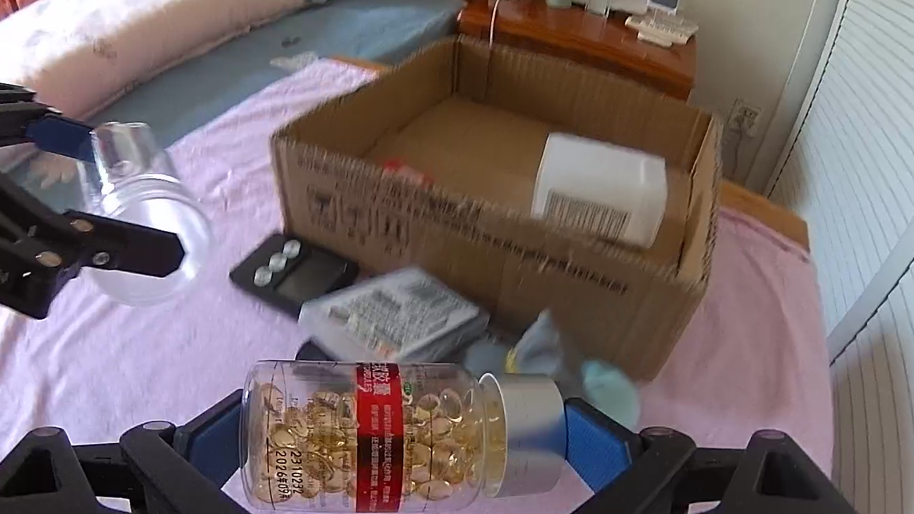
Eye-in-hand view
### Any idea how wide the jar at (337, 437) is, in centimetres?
3.5

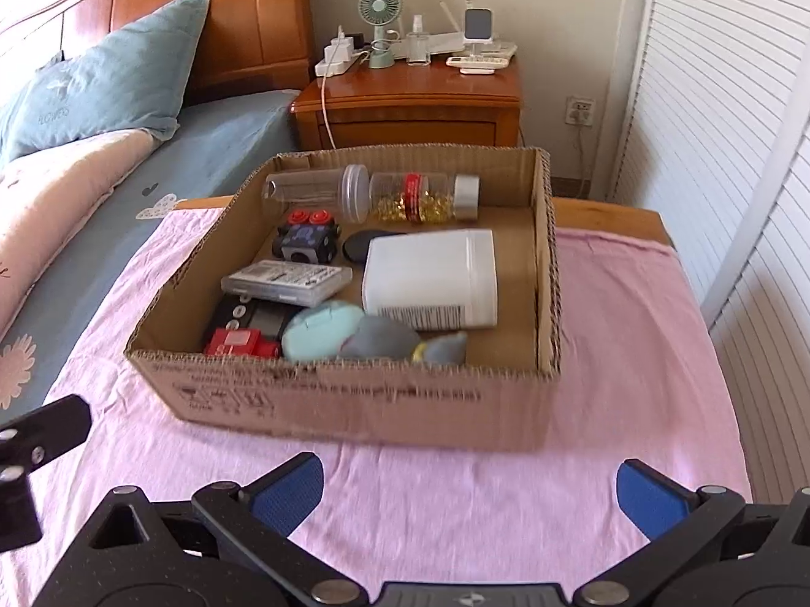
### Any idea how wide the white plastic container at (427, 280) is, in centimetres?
8.3

